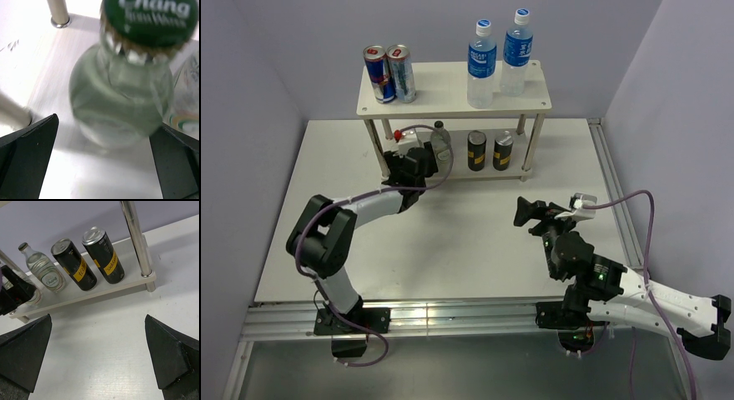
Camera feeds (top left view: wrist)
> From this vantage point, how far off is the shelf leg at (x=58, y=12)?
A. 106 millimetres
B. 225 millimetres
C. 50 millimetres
B. 225 millimetres
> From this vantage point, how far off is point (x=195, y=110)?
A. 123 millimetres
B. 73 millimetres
A. 123 millimetres
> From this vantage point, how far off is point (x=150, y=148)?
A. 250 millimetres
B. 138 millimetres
A. 250 millimetres
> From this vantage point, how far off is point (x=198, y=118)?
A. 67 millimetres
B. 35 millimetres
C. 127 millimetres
C. 127 millimetres
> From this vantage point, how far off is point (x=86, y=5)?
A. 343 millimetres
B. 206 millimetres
A. 343 millimetres
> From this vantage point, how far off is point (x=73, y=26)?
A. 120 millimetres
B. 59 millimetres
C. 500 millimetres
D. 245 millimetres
D. 245 millimetres
